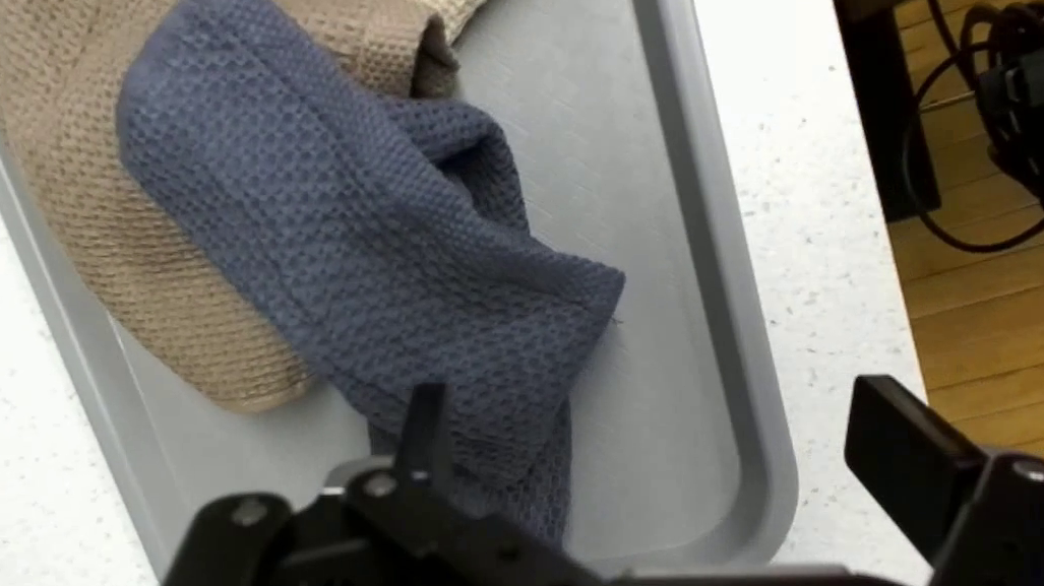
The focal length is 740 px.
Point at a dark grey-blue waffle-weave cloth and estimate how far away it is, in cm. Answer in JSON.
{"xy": [338, 189], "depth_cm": 22.3}
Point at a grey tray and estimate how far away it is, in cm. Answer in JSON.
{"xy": [686, 466], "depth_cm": 31.9}
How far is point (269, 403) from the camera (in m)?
0.305
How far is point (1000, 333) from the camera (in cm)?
108.7
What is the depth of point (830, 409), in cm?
30.4
